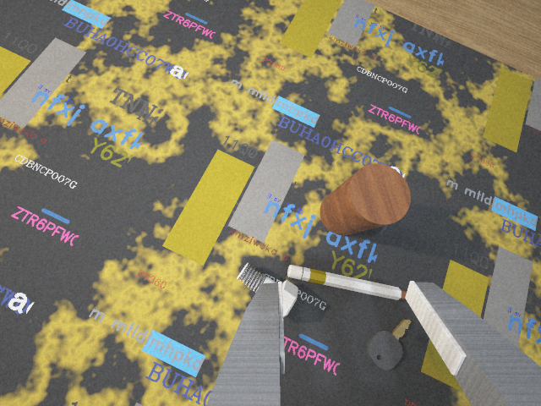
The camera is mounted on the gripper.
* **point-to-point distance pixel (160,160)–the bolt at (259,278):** 138 mm
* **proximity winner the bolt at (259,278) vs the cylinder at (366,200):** the cylinder
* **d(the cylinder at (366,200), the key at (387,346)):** 130 mm
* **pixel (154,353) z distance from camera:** 188 mm
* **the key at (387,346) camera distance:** 200 mm
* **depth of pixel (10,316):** 186 mm
